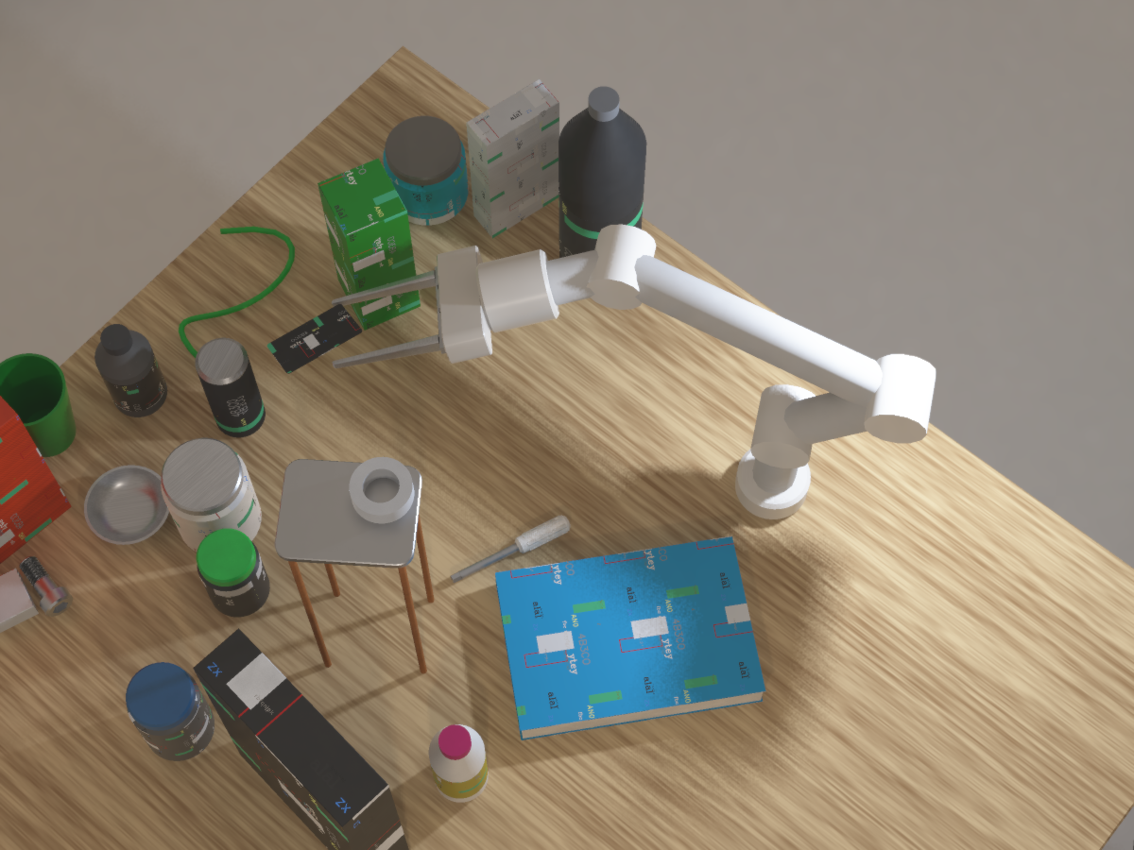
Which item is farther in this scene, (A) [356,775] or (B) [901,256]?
(B) [901,256]

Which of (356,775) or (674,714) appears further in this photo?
(674,714)

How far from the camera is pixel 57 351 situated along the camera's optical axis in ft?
10.02

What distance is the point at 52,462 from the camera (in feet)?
6.79

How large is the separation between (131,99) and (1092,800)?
2029 mm

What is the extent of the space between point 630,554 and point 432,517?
214 mm

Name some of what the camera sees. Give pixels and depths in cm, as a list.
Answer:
- jar (209, 491): 192.3 cm
- screwdriver (520, 545): 201.1 cm

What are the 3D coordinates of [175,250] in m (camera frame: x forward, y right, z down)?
(3.130, -0.622, -0.277)

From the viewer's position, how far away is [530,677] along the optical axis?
193.3 cm

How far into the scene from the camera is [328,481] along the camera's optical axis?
171.6cm

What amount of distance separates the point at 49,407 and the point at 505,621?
0.55 meters

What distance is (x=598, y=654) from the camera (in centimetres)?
194.3

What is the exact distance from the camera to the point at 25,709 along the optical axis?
1.95 metres

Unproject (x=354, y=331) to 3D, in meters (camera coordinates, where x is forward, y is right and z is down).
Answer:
(1.949, -0.210, -0.092)

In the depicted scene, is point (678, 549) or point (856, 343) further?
point (856, 343)

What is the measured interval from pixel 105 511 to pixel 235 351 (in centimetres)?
22.8

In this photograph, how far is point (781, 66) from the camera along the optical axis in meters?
3.28

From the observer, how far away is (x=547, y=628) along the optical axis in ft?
6.41
